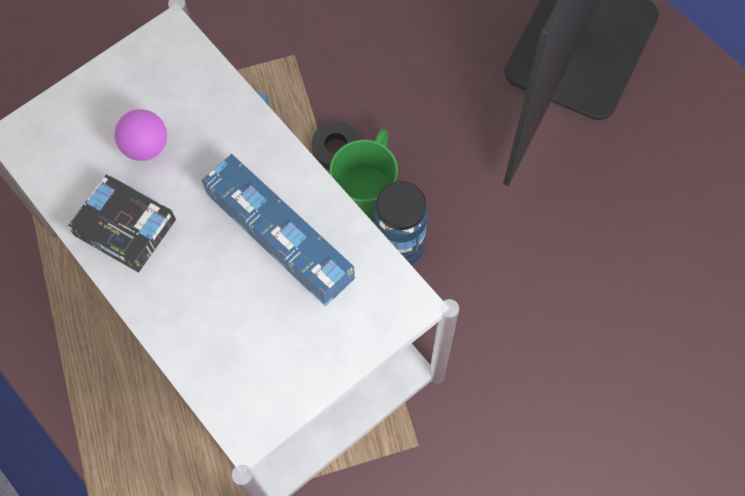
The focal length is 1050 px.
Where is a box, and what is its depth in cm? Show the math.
Location: (278, 229)
Edge pixels: (214, 168), (342, 289)
Size in the image = sqrt((342 - 214)**2 + (289 - 168)**2) = 176 px
Real size ~ 19.0 cm
Depth = focal length * real size / size in the image = 1050 * 19.0 / 176 = 113.4 cm
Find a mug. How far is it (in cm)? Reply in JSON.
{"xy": [365, 170], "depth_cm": 147.5}
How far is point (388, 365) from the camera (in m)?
1.359
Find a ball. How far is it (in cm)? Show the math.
Location: (140, 135)
Edge pixels: (122, 116), (158, 153)
Size in the image = sqrt((158 - 122)**2 + (153 - 116)**2) = 52 px
Real size ~ 5.5 cm
Depth = focal length * real size / size in the image = 1050 * 5.5 / 52 = 111.1 cm
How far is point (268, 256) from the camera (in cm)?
112.6
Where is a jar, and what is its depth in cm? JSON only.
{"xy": [403, 218], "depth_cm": 129.4}
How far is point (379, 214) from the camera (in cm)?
129.7
